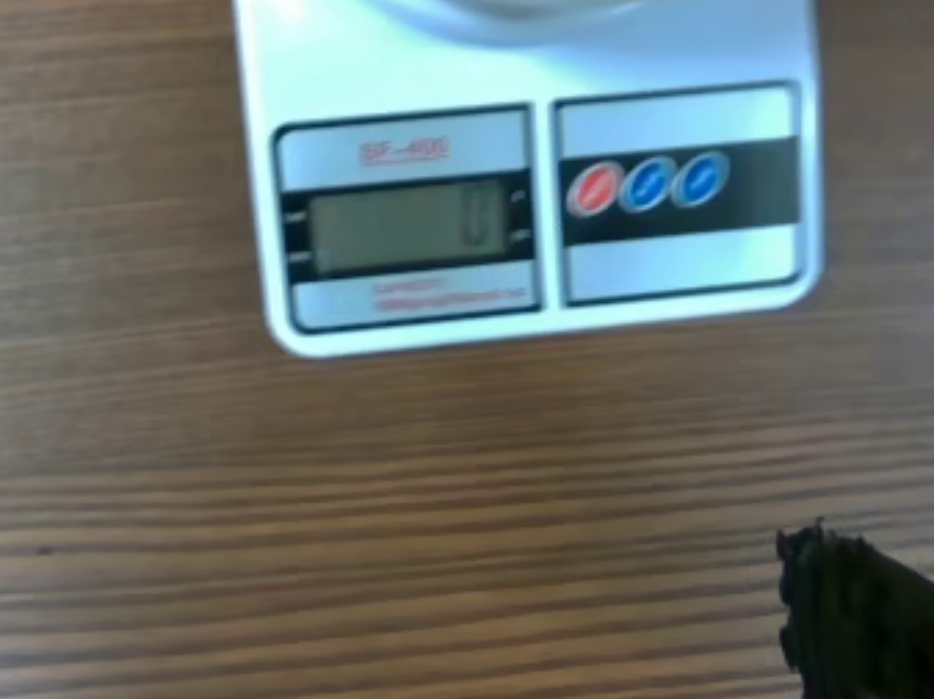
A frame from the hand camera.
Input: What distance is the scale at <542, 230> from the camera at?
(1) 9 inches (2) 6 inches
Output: 1
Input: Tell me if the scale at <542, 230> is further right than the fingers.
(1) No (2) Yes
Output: 2
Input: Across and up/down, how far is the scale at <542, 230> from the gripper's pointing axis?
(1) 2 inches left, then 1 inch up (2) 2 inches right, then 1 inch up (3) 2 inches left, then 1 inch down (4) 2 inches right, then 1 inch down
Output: 4
